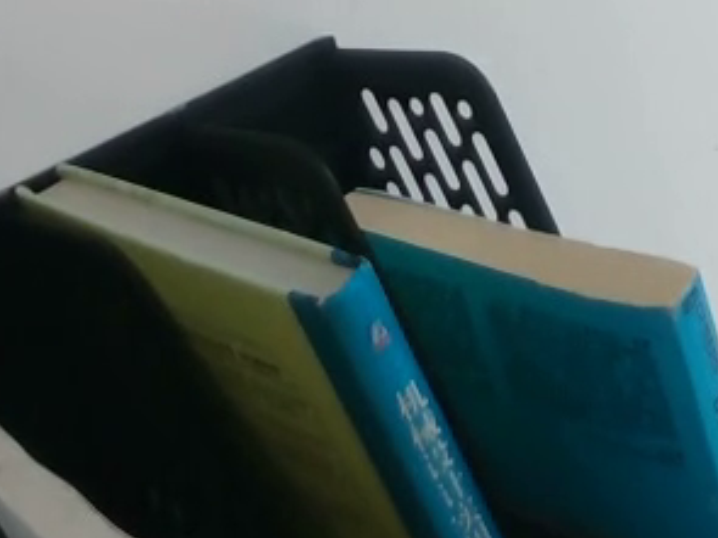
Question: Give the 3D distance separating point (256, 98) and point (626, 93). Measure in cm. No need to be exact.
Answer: Around 25 centimeters, point to point.

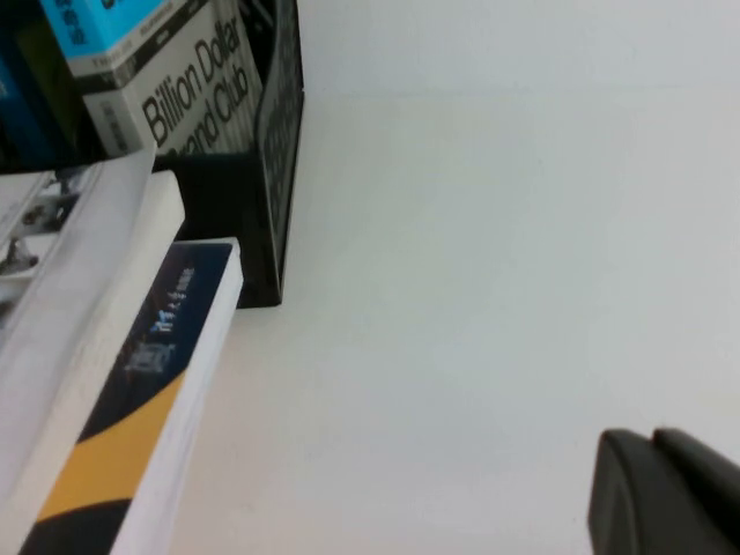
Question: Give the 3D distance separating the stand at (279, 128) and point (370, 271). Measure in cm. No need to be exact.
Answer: Around 9 centimeters, point to point.

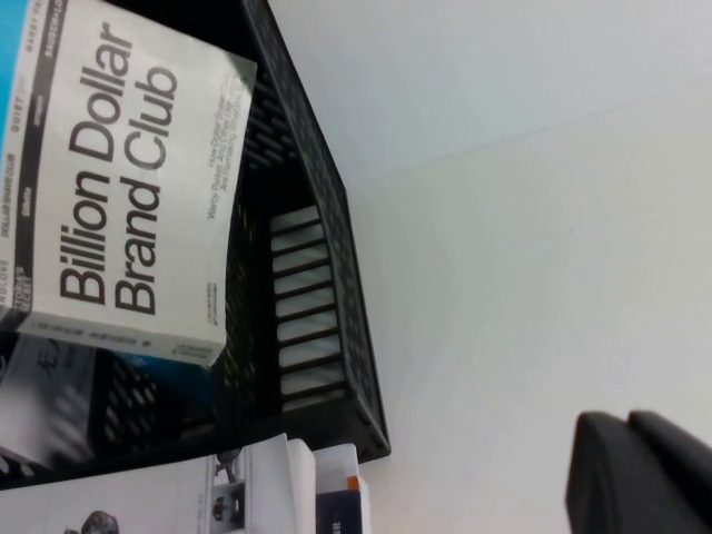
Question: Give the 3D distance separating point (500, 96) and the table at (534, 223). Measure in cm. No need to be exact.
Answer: Around 11 centimeters, point to point.

